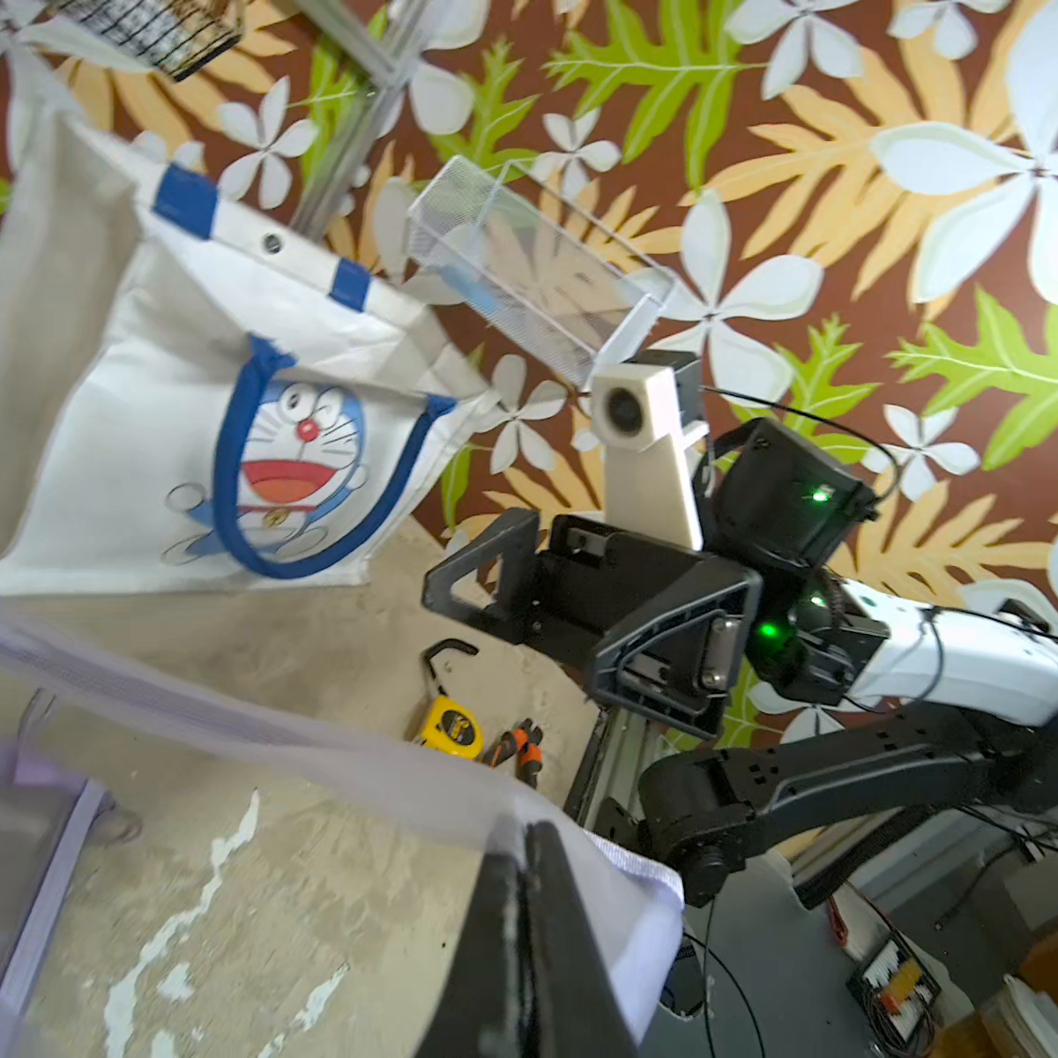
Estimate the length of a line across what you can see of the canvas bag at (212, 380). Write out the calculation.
Actual span ≈ 28.4 cm
Edge pixels: (117, 592), (282, 227)
Apparent span = √((282 - 117)² + (592 - 227)²) = 401 px
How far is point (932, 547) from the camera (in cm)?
65.0
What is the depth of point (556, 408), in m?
0.768
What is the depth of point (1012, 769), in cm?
43.9
